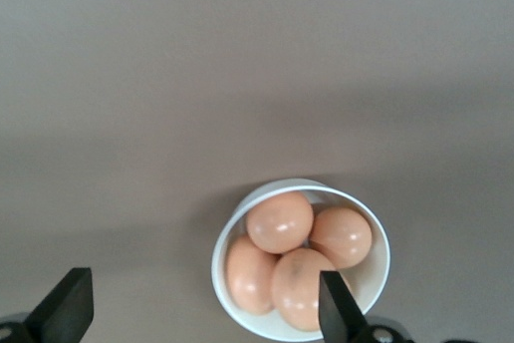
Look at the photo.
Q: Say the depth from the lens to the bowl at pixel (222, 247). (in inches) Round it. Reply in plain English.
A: The estimated depth of the bowl at pixel (222, 247) from the camera is 10 in.
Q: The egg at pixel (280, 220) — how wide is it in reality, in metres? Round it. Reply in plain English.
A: For the egg at pixel (280, 220), the width is 0.05 m.
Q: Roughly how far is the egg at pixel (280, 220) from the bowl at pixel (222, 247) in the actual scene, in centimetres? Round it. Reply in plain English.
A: The actual distance between the egg at pixel (280, 220) and the bowl at pixel (222, 247) is close to 5 cm.
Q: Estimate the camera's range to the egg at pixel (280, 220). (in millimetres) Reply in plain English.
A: In this image, the depth of the egg at pixel (280, 220) is roughly 241 mm.
